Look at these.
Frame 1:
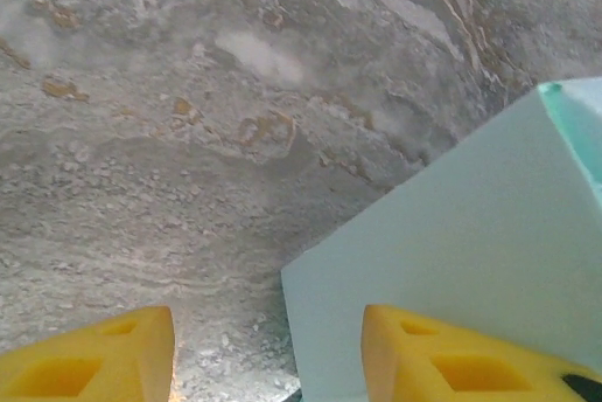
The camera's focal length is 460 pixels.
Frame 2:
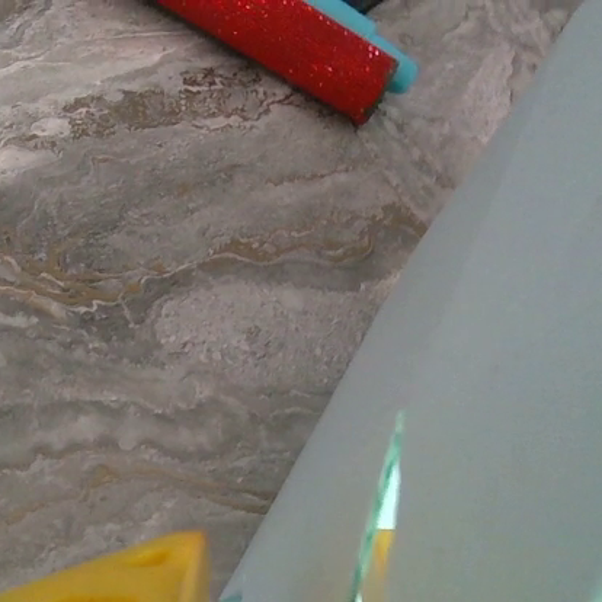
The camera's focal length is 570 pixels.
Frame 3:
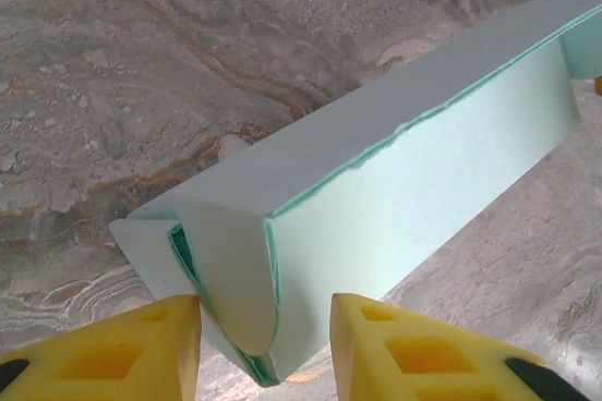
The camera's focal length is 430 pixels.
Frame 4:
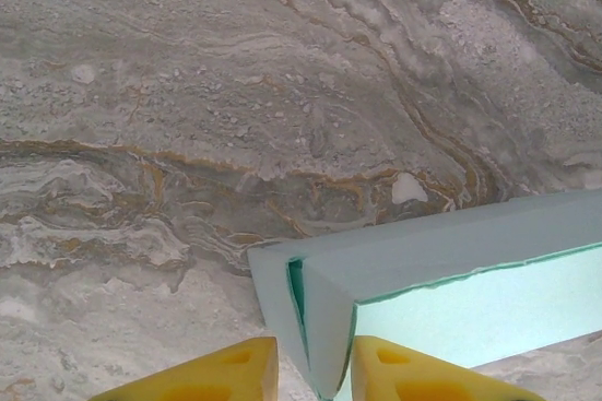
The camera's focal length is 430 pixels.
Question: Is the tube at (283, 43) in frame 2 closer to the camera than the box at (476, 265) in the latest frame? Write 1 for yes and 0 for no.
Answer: 0

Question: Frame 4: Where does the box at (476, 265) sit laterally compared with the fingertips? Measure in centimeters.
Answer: 4.2 cm right

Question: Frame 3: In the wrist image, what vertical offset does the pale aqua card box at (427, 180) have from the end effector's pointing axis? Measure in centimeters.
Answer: 1.1 cm up

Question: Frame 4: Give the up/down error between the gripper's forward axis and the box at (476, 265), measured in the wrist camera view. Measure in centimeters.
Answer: 0.9 cm up

